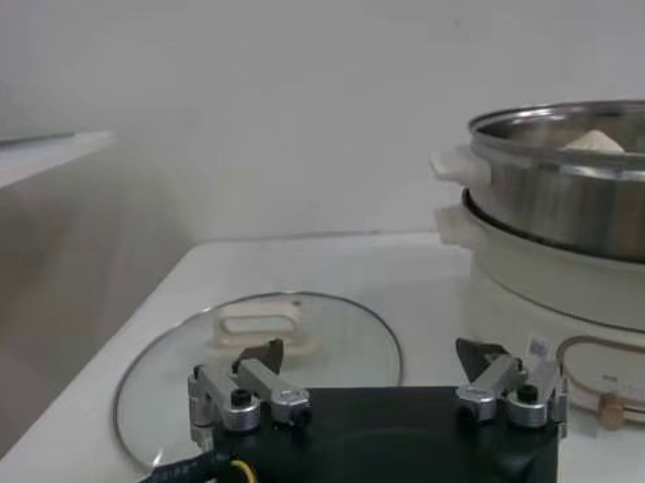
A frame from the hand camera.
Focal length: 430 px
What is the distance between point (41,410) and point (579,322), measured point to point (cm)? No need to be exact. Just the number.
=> 108
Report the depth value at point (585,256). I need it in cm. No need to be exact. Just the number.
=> 29
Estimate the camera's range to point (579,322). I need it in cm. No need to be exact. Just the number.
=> 32
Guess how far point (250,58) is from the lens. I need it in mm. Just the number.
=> 654
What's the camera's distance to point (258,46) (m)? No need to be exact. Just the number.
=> 0.65
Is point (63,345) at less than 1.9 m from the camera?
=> yes
